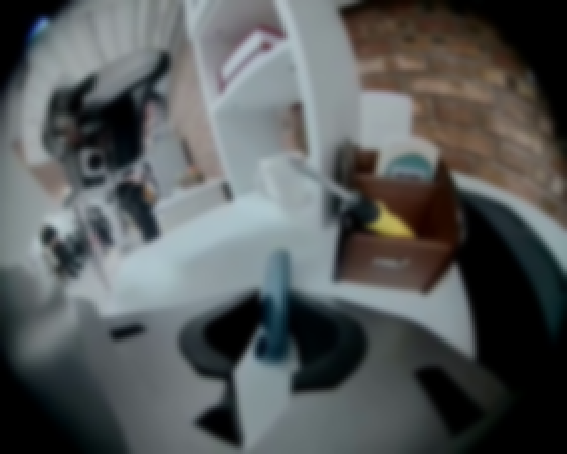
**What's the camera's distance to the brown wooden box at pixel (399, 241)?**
The depth is 73mm.

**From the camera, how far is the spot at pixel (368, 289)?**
It's about 104mm away.

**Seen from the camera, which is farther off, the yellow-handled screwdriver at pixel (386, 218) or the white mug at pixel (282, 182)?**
That would be the white mug.

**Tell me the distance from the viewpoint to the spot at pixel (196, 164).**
I'd estimate 1740mm.

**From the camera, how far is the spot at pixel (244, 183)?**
The depth is 381mm.

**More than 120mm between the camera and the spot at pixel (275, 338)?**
No

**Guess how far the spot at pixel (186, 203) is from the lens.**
I'd say 808mm.

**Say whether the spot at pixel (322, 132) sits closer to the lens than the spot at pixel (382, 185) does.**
No

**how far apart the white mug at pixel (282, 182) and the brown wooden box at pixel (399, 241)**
approx 174mm

